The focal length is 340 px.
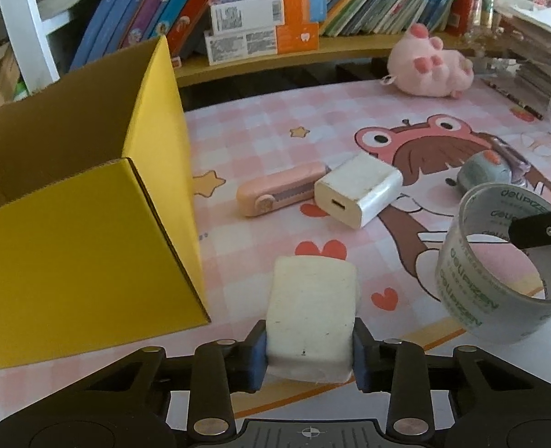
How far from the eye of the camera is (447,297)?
15.3 centimetres

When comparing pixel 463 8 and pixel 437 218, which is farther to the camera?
pixel 463 8

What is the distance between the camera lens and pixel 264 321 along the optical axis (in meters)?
0.140

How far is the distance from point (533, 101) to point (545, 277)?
1.247ft

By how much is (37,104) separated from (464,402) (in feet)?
1.215

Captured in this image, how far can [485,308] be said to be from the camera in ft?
0.430

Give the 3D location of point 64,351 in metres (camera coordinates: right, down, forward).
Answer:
(-0.139, 0.078, 0.179)

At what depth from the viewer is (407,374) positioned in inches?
2.99

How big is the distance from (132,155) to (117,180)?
1.0 centimetres

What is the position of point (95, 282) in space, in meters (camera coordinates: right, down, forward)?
(-0.086, 0.026, 0.145)

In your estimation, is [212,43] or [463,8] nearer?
[212,43]

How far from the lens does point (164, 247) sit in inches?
5.62

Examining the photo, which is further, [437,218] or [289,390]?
[437,218]

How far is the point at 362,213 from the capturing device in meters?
0.217

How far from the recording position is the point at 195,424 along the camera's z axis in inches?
2.37

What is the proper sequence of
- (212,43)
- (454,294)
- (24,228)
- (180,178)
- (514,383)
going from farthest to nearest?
(212,43) → (180,178) → (454,294) → (24,228) → (514,383)

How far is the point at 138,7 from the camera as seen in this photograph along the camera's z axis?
1.178ft

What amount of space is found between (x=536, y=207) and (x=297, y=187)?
16.3 centimetres

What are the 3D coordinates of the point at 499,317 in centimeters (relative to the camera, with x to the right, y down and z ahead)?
(10.2, 4.2, 12.8)

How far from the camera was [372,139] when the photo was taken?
12.27 inches

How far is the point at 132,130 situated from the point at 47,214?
0.048 metres

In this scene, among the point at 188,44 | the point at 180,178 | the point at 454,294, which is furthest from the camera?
the point at 188,44
